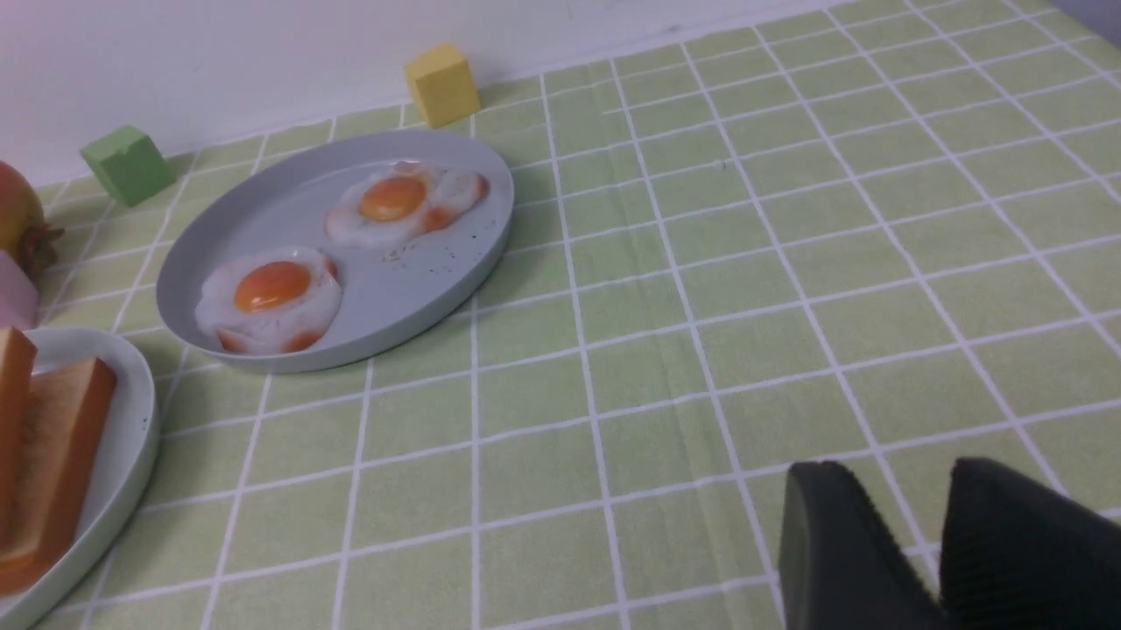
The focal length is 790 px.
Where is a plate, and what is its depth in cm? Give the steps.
Position in the image: (406, 285)
Edge pixels: (168, 327), (512, 177)
Apparent span = sqrt((512 - 168)**2 + (327 - 177)**2) = 375 px
Actual span ~ 18.3 cm
Distance from the camera = focal length * actual span / apparent span = 790 * 18.3 / 375 = 38.6 cm
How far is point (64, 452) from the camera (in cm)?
32.6
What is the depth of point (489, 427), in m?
0.32
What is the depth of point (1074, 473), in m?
0.26
